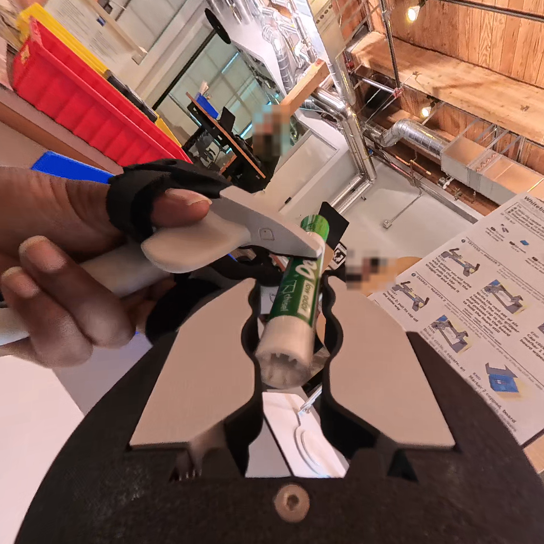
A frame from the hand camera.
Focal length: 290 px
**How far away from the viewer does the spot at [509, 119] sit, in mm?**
2742 millimeters

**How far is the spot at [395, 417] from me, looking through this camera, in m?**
0.062 meters

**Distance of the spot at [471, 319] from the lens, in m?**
0.414 meters

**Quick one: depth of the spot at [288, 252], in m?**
0.136 meters

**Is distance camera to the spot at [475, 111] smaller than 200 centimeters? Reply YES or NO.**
NO

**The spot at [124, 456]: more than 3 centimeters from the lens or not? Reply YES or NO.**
YES

